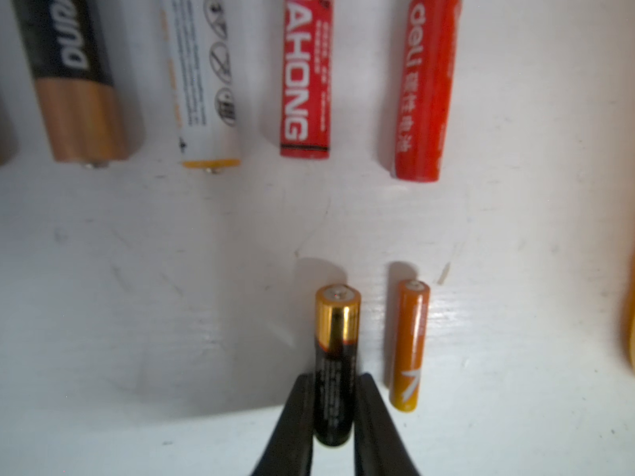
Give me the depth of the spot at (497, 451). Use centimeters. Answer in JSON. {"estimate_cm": 11.1}
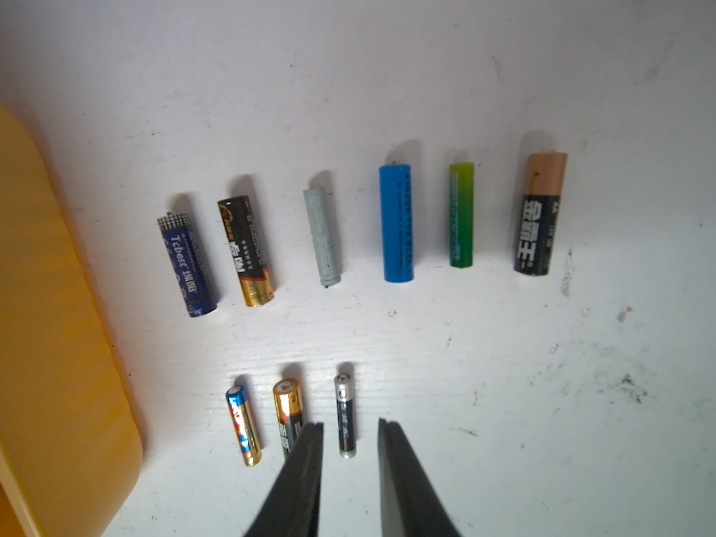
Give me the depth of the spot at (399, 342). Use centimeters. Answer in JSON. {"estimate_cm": 15.5}
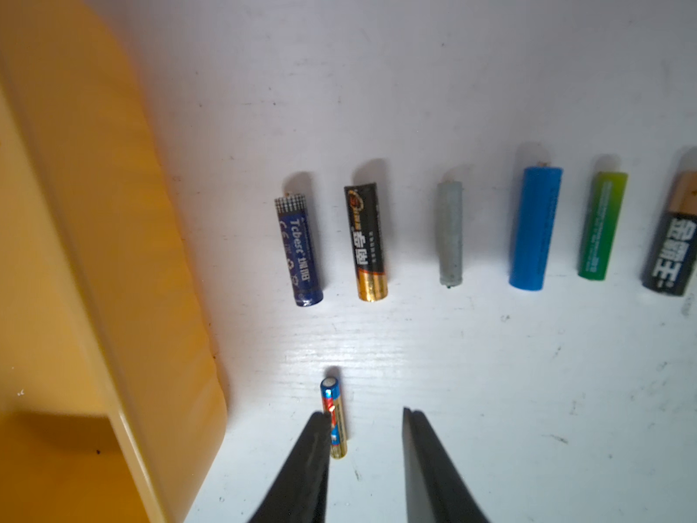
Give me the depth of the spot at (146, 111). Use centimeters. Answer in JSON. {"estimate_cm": 13.2}
